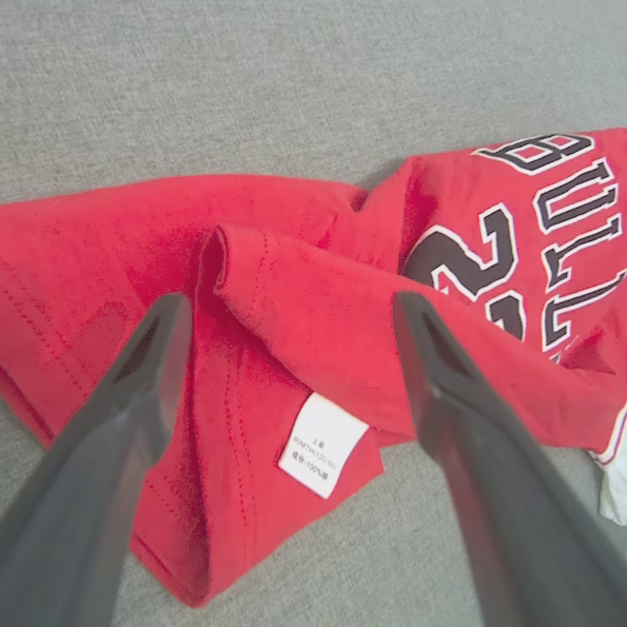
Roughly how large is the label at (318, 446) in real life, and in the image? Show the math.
Physical size ≈ 3.1 cm
Edge pixels: (299, 481), (340, 407)
Size in pixels = √((340 - 299)² + (481 - 407)²) = 85 px
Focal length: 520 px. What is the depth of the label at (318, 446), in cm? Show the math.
Distance from the camera = focal length × physical size / size in pixels = 520 × 3.1 / 85 = 19.0 cm
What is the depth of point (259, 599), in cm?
18.6
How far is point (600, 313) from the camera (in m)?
0.294
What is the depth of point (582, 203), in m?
0.261
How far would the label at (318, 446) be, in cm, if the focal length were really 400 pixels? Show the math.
Distance from the camera = focal length × physical size / size in pixels = 400 × 3.1 / 85 = 14.6 cm
